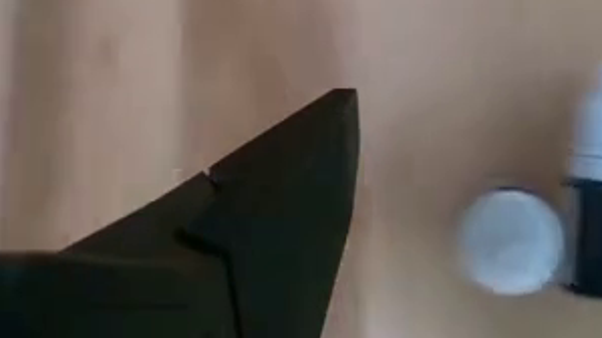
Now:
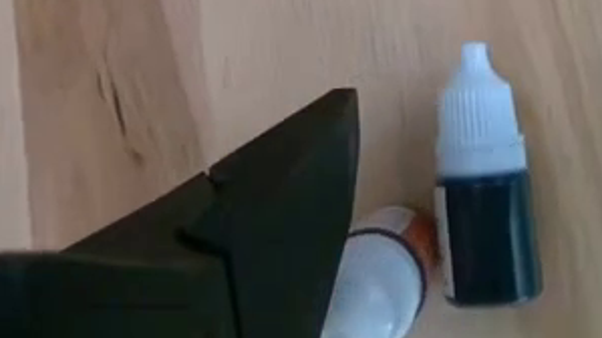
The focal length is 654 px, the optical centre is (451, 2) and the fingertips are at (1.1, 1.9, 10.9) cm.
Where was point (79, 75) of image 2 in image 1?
[237, 48]
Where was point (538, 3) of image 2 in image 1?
out of view
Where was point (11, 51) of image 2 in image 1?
[175, 18]
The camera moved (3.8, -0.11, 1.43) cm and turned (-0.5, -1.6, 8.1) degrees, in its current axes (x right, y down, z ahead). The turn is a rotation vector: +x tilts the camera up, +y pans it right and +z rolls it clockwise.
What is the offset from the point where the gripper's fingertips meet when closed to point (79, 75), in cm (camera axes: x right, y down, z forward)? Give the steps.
Same point in image 1: (237, 48)
Lens distortion: small
Without the rotation = (237, 48) rotated by (0.5, 1.6, -8.1) degrees = (265, 70)
Parallax in x = 265 - 79 = 186 px
Pixels from centre = 265 - 451 = -186 px
Depth = (focal length * move right - pixels from centre * move ahead) / parallax = (654 * 3.8 - (-186) * 1.43) / 186 = (2485.2 - (-265.98)) / 186 = 2751.18 / 186 = 14.8 cm
Right of the camera = (x - centre x) * depth / focal length = (79 - 451) * 14.8 / 654 = -8.4 cm
Down from the camera = (y - centre y) * depth / focal length = (75 - 2) * 14.8 / 654 = 1.7 cm
Offset = (right, down, depth) - fingertips = (-8.4, 1.7, 14.8) - (1.1, 1.9, 10.9) = (-9.5, -0.2, 3.9) cm
Is that point where the fingertips would close? no
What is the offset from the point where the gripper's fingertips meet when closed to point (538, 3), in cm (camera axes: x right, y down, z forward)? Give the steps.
Same point in image 1: out of view, so can't triangulate
Depth ≈ 13.7 cm
Right of the camera = (x - centre x) * depth / focal length = (538 - 451) * 13.7 / 654 = 1.8 cm
Down from the camera = (y - centre y) * depth / focal length = (3 - 2) * 13.7 / 654 = 0.0 cm
Offset = (right, down, depth) - fingertips = (1.8, 0.0, 13.7) - (1.1, 1.9, 10.9) = (0.7, -1.9, 2.8) cm
Is that point where the fingertips would close? no
